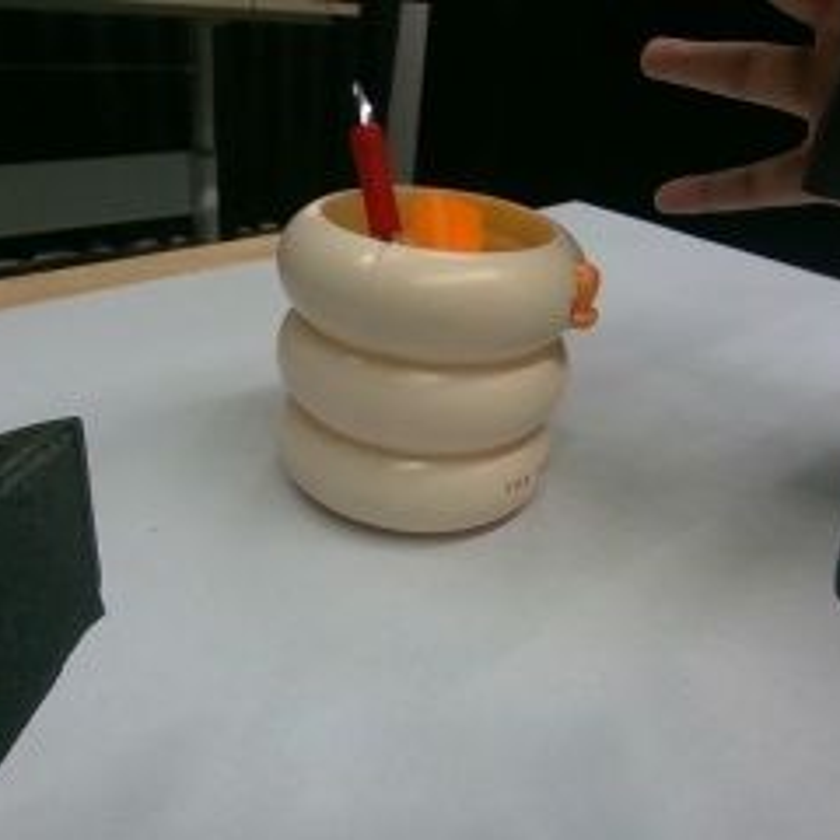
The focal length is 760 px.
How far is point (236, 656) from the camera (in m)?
0.212
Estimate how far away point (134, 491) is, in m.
0.273
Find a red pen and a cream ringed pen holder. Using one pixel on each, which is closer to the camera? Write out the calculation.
Red pen: at (365, 138), depth ≈ 26.6 cm
Cream ringed pen holder: at (418, 341), depth ≈ 22.4 cm
Depths: 22.4 < 26.6
Closer to the camera: cream ringed pen holder
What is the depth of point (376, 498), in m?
0.252
